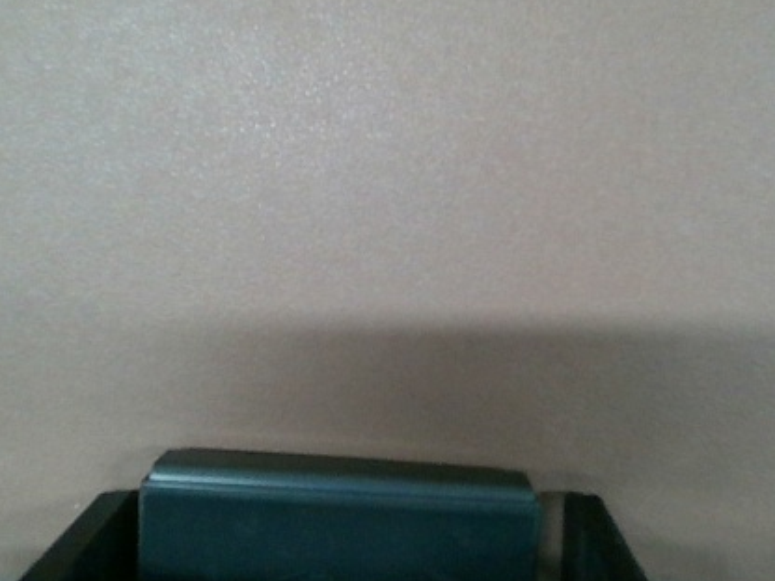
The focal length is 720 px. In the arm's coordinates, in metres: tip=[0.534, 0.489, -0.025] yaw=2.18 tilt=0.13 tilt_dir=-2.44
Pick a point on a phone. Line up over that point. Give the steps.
Phone: at (334, 567)
Spot straight below the gripper: (359, 510)
Offset right in the image ≈ -0.002 m
Offset up in the image ≈ 0.002 m
Image right, in the arm's axes = (cos(yaw), sin(yaw)) = (cos(2.18), sin(2.18)) = (-0.572, 0.820)
Image up, in the arm's axes = (-sin(yaw), cos(yaw)) = (-0.820, -0.572)
Move = offset right · image right + offset up · image up = -0.002 · (-0.572, 0.820) + 0.002 · (-0.820, -0.572) = (0.000, -0.003) m
New position = tip + move = (0.534, 0.489) + (0.000, -0.003) = (0.534, 0.486) m
Distance to move = √(0.000² + (-0.003)²) = 0.003 m
Already lined up (within 0.02 m)? 0.003 < 0.02, so yes
